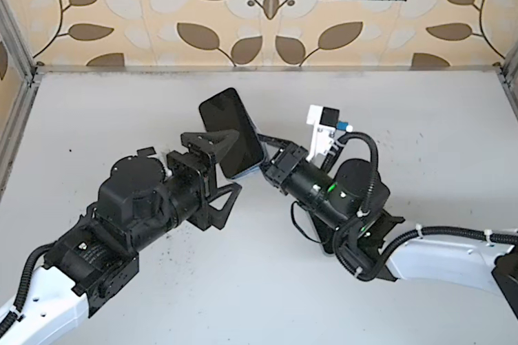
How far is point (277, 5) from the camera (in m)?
1.12
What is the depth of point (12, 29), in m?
1.16
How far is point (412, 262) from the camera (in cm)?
61.2
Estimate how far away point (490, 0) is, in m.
1.10
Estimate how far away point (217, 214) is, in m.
0.70
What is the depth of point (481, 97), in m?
1.19
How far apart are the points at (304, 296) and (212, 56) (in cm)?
60.9
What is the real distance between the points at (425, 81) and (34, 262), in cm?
97.4
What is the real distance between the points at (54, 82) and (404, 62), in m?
0.86
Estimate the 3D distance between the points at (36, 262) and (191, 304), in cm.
41.9
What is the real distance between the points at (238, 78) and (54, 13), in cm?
44.5
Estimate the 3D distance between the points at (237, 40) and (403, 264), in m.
0.71
